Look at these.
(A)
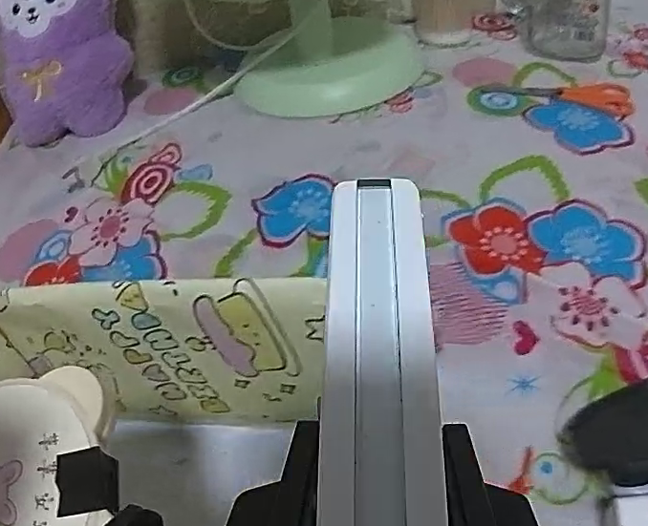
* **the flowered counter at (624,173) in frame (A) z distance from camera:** 35.9 cm
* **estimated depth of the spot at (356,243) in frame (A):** 12.2 cm
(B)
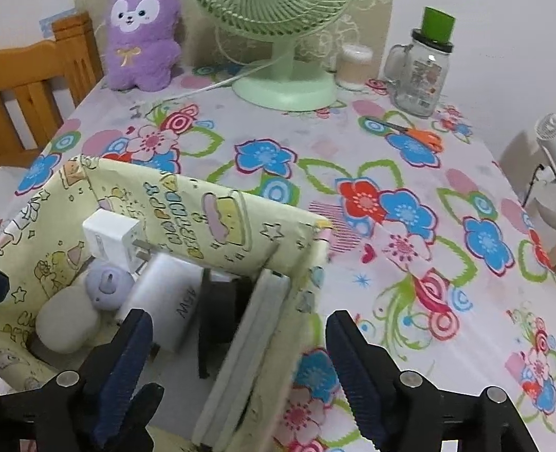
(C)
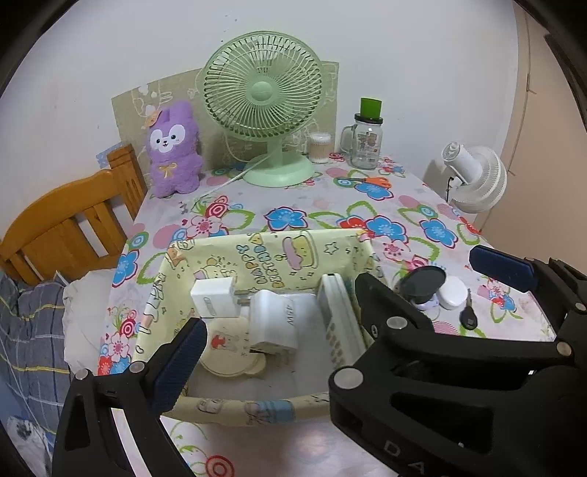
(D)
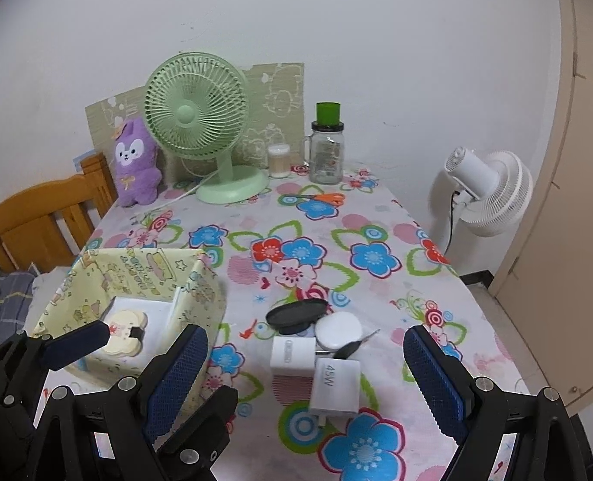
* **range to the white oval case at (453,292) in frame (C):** 24.7 cm
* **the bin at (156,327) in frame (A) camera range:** 21.8 cm
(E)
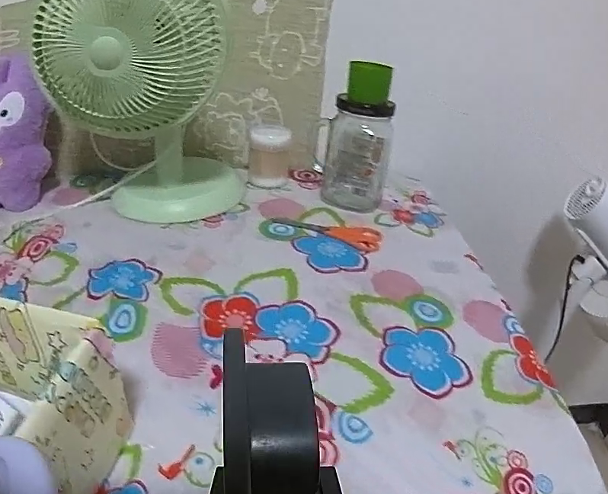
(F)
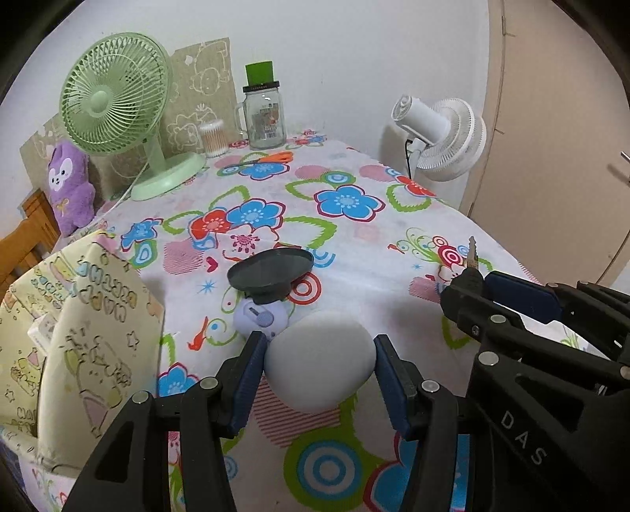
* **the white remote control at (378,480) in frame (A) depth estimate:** 8.7 cm
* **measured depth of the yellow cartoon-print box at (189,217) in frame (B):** 20.9 cm
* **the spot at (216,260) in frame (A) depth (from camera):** 35.8 cm
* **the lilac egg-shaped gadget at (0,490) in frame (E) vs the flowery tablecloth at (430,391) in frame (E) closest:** the lilac egg-shaped gadget
